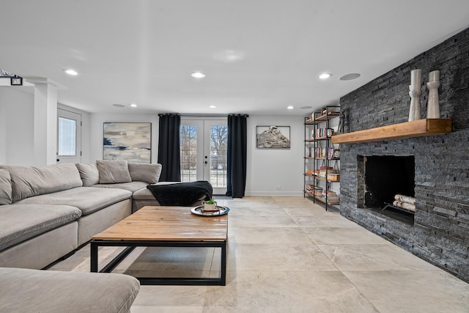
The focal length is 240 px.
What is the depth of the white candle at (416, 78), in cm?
230.3
